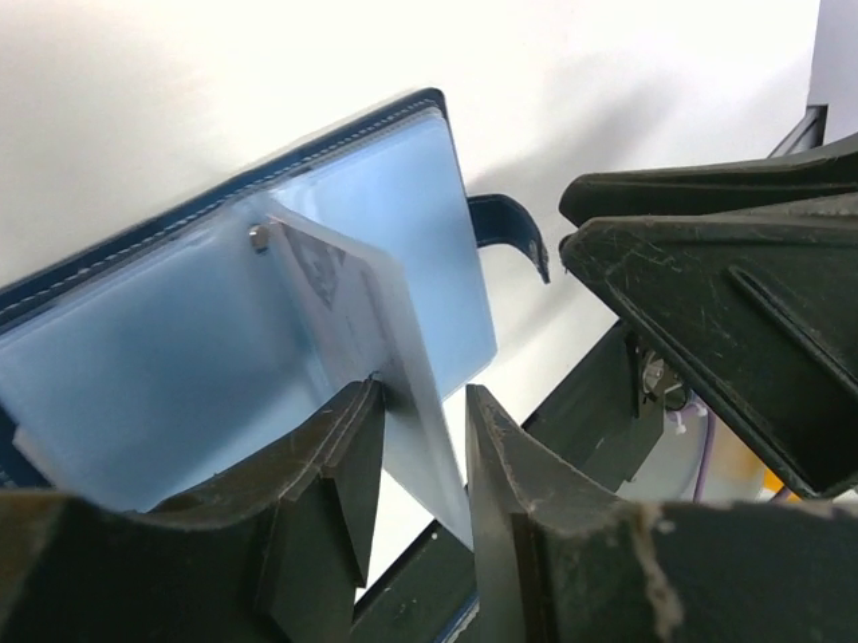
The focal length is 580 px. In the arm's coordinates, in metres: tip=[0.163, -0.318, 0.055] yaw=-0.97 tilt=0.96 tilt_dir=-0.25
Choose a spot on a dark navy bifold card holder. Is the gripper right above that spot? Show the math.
Dark navy bifold card holder: at (129, 369)
Where the gripper would land: (329, 355)
Error right in the image ≈ -0.055 m
Error up in the image ≈ 0.012 m (measured in the arm's xy plane; from this camera angle, the point appears below the landing spot)
Image right, in the arm's axes = (cos(yaw), sin(yaw)) = (cos(-0.97), sin(-0.97)) = (0.565, -0.825)
Image up, in the arm's axes = (-sin(yaw), cos(yaw)) = (0.825, 0.565)
Move = error right × image right + error up × image up = -0.055 × (0.565, -0.825) + 0.012 × (0.825, 0.565) = (-0.021, 0.052) m
New position = tip + move = (0.163, -0.318) + (-0.021, 0.052) = (0.142, -0.266) m
Length of the move = √((-0.021)² + 0.052²) = 0.056 m
Lined up (within 0.02 m)? 0.056 ≥ 0.02, so no
